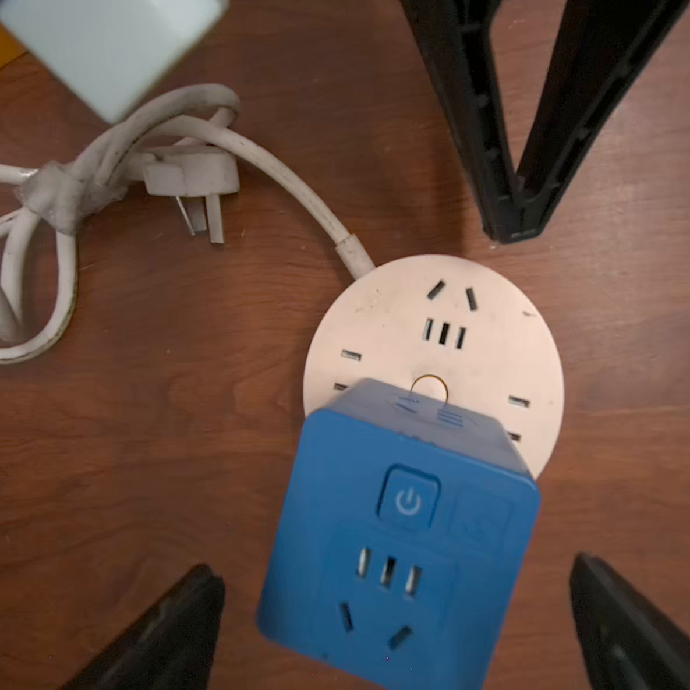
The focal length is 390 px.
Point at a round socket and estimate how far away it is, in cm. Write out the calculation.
Position in the image: (455, 317)
Endpoints: (322, 320), (563, 385)
Span in pixels = sqrt((563 - 322)**2 + (385 - 320)**2) = 250 px
Real span ~ 10.8 cm
Depth = focal length * real span / span in pixels = 390 * 10.8 / 250 = 16.8 cm
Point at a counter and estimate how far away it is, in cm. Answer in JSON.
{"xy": [94, 444], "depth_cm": 19.8}
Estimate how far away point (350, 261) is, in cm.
17.0
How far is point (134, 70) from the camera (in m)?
0.07
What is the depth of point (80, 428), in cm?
19.7
